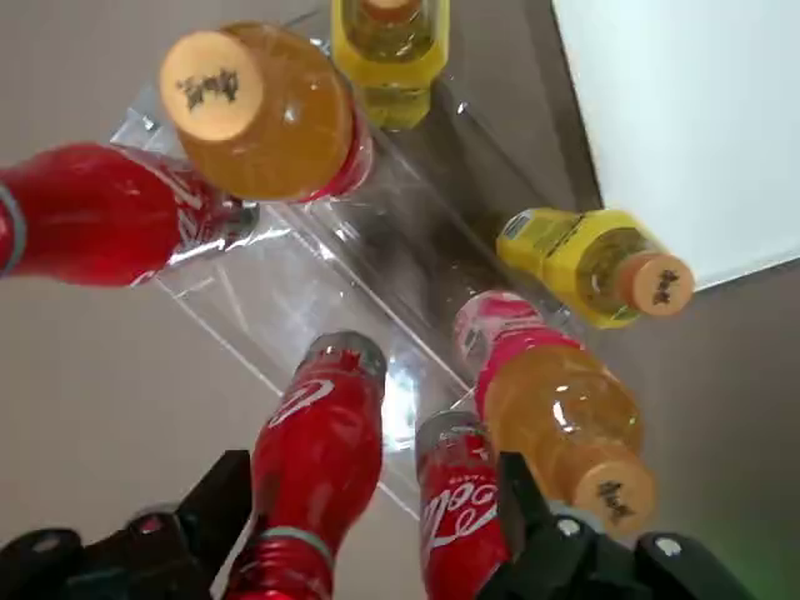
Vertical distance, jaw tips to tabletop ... 293 mm
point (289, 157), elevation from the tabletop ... 261 mm
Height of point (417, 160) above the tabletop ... 0 mm
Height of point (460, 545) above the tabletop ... 265 mm
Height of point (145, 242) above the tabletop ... 272 mm
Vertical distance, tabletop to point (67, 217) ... 299 mm
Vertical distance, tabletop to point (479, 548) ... 268 mm
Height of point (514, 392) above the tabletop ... 230 mm
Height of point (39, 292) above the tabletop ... 0 mm
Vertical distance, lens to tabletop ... 435 mm
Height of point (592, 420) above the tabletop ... 255 mm
